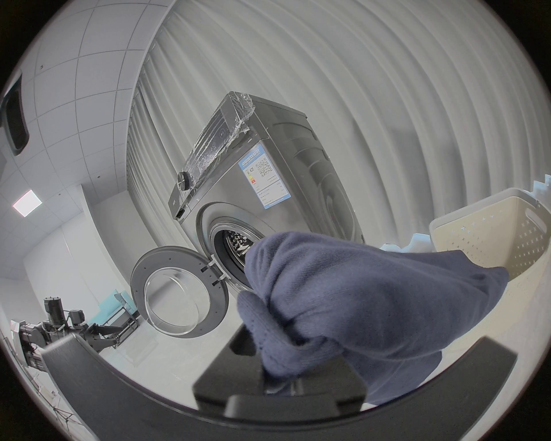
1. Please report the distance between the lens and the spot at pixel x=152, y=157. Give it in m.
1.477 m
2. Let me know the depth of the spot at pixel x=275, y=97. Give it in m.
0.663 m
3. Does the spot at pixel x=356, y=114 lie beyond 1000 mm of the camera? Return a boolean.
false
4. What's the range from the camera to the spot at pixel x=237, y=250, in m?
0.630 m
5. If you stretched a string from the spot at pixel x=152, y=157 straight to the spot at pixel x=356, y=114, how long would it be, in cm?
217.4 cm
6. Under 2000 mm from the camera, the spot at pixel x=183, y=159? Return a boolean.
true
